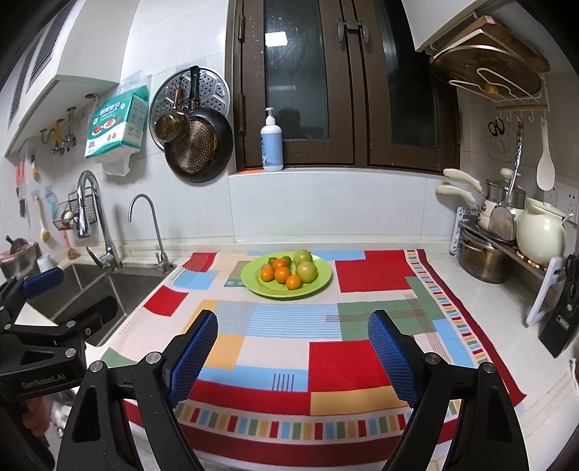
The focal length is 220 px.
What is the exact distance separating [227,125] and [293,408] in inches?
25.17

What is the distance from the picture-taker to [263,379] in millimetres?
281

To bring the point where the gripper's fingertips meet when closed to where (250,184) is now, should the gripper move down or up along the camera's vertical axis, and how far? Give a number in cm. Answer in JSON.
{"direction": "up", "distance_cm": 21.8}

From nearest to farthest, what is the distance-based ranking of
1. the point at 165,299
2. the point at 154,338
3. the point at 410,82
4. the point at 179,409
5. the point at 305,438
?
the point at 305,438 → the point at 179,409 → the point at 154,338 → the point at 165,299 → the point at 410,82

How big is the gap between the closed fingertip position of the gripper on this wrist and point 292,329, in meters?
0.27

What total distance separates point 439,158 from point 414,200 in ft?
0.67

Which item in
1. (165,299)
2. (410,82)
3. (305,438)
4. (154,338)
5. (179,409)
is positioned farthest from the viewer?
(410,82)

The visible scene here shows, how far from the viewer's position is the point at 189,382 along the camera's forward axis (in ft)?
0.24

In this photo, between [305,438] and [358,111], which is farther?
[358,111]

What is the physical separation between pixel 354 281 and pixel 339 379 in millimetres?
281

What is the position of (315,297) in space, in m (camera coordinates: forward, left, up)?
(0.469, -0.050, -0.104)

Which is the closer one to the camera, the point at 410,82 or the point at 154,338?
the point at 154,338

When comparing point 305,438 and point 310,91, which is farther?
point 310,91

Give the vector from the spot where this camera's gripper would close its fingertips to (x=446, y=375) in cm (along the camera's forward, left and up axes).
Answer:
(-7.1, -5.6, -1.1)

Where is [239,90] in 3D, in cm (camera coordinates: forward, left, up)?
(54.6, 16.4, 48.9)

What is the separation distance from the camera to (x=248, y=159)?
64.1 cm

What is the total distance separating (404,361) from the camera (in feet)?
0.24

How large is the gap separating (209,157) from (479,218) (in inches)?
30.58

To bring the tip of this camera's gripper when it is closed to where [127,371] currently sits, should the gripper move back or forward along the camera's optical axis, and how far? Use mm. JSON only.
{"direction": "back", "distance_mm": 70}

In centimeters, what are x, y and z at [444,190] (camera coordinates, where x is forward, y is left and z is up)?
(52.7, -44.4, 17.3)

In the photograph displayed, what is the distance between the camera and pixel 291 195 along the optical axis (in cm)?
61.1

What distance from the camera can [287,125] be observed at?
1.977 feet

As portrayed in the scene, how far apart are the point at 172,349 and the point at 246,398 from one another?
0.24 meters

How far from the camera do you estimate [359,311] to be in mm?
415

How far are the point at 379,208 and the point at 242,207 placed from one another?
40.2cm

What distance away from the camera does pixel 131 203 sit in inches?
17.65

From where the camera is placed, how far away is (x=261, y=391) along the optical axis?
0.859ft
